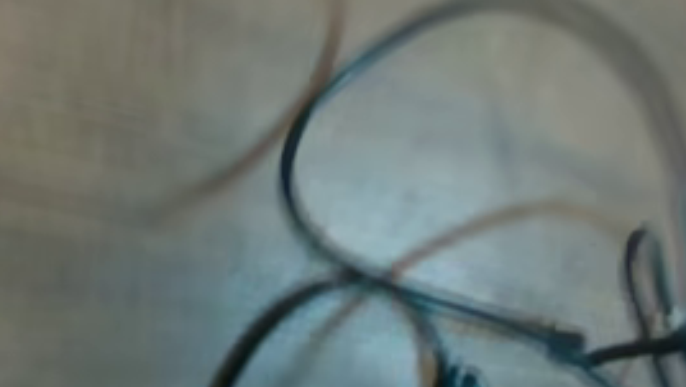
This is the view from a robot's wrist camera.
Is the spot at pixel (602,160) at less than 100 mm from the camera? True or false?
false
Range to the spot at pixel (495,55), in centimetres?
24.7 cm
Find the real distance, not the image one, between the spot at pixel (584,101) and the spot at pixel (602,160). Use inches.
1.0 in
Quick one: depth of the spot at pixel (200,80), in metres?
0.185 m
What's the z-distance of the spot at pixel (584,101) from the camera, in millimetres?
280 mm
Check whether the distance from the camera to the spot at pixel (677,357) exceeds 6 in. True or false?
true
